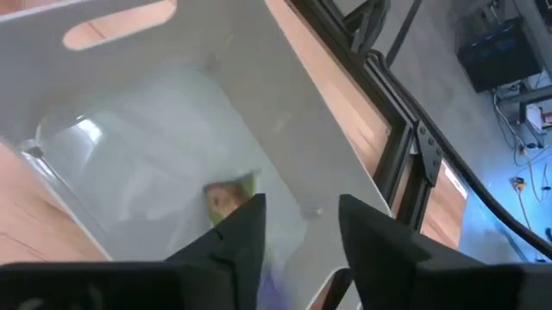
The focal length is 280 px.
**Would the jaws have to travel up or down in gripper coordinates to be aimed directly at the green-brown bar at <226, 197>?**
Down

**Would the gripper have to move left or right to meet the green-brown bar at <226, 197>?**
Left

